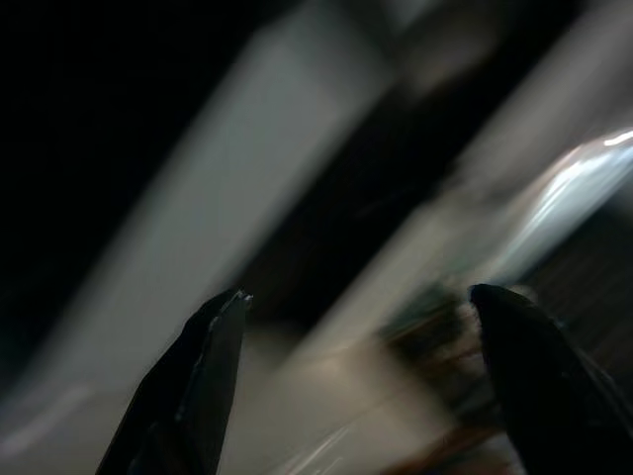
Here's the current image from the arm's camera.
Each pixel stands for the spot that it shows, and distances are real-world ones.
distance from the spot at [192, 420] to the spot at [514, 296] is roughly 3 in
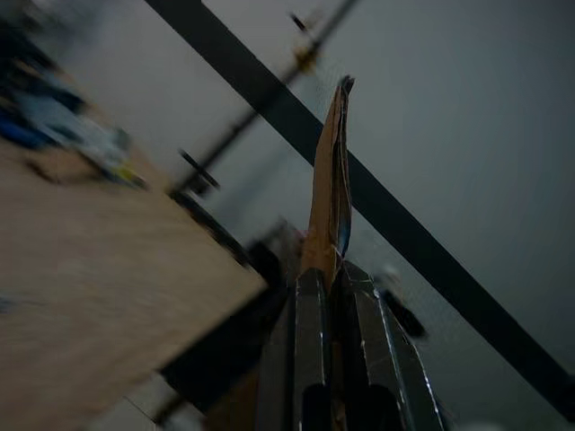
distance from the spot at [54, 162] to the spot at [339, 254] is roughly 18 in
